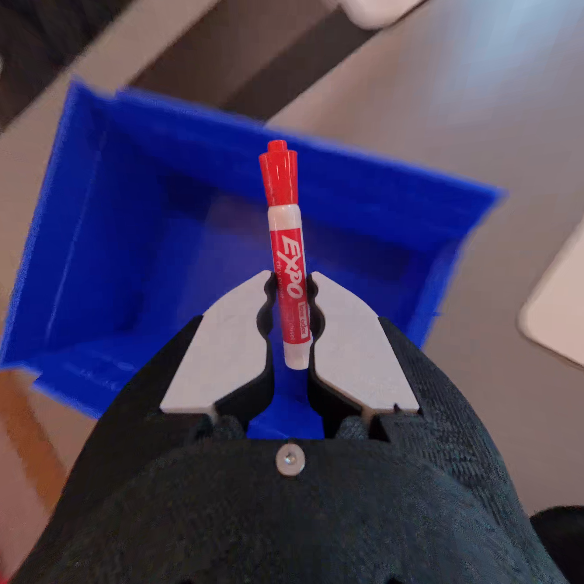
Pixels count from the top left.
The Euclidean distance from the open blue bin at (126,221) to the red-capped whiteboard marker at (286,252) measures 19.4 centimetres.
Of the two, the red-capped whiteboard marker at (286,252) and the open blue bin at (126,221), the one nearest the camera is the red-capped whiteboard marker.
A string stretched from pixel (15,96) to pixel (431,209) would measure 200.2 centimetres.
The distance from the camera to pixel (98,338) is 24.5 centimetres.
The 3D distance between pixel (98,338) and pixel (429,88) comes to 39.6 centimetres.
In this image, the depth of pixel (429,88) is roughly 22.5 centimetres.
